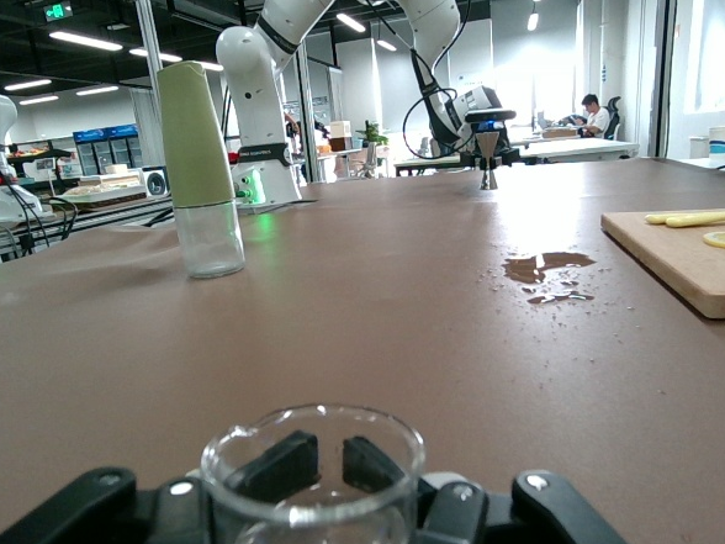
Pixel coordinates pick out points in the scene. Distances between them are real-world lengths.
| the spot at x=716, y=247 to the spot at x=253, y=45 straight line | 0.907 metres. |
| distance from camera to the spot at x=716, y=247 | 0.411 metres. |
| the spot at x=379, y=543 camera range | 0.092 metres. |
